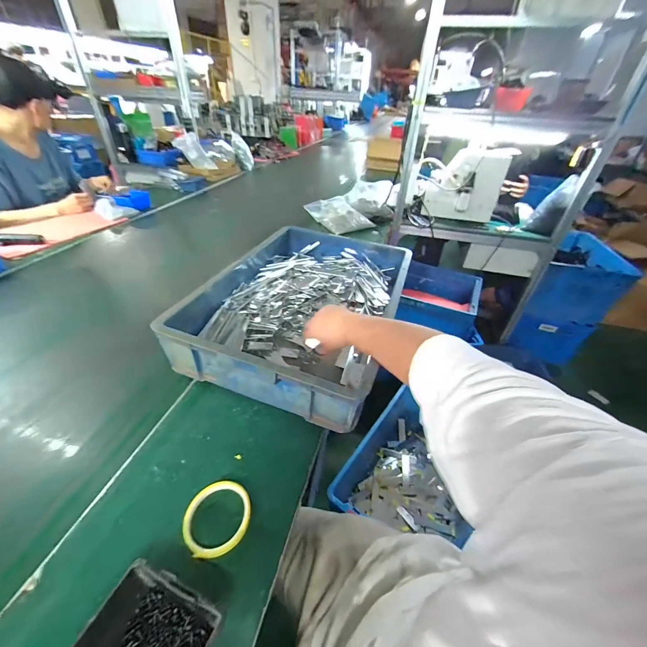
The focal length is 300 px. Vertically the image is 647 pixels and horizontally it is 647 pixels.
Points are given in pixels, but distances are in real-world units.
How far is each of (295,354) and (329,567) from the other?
0.392 m

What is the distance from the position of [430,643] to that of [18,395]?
78.7 cm

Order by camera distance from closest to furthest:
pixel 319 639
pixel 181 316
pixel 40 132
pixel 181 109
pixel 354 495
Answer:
1. pixel 319 639
2. pixel 181 316
3. pixel 354 495
4. pixel 40 132
5. pixel 181 109

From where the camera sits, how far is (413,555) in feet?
1.490

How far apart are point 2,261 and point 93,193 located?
541 mm

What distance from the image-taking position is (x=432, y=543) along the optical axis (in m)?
0.479

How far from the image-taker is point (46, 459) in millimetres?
513

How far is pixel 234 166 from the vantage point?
7.291 ft

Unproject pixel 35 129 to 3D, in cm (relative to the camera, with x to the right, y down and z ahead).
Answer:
(-125.9, -85.0, 130.6)

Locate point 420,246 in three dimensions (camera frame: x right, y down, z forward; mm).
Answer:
(630, -503, 1944)

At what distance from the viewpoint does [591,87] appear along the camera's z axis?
4.553 feet

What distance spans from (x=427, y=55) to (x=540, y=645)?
5.212ft

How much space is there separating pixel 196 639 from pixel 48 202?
173.7 centimetres

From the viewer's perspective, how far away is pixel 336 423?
1.759 feet

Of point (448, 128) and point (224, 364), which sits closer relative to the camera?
point (224, 364)

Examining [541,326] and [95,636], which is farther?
[541,326]

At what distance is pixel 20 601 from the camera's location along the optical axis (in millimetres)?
351

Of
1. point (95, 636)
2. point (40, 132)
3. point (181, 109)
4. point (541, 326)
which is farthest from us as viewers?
point (181, 109)

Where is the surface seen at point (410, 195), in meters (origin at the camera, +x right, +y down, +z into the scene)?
(0.418, -0.616, 1.437)

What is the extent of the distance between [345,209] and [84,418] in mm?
1242

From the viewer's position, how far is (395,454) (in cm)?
122.2

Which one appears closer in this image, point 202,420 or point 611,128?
point 202,420

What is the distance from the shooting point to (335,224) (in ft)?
4.387
